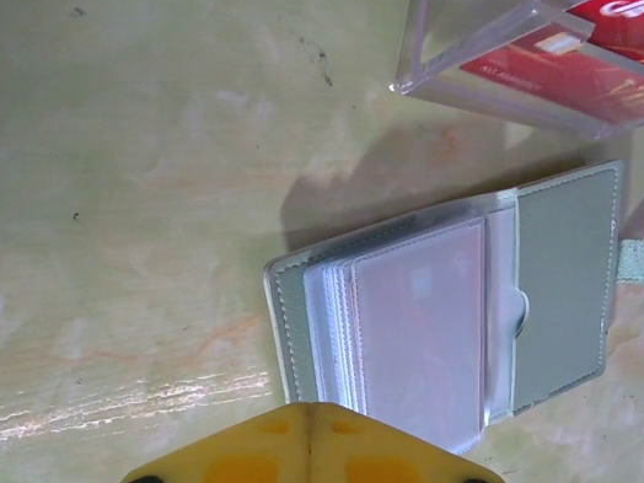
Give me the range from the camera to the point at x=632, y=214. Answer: 0.229 meters.
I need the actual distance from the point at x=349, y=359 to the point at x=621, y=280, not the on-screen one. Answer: 0.155 meters.
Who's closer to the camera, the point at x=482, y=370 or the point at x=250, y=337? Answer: The point at x=250, y=337.
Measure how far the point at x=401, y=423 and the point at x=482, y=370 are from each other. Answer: 0.041 meters.
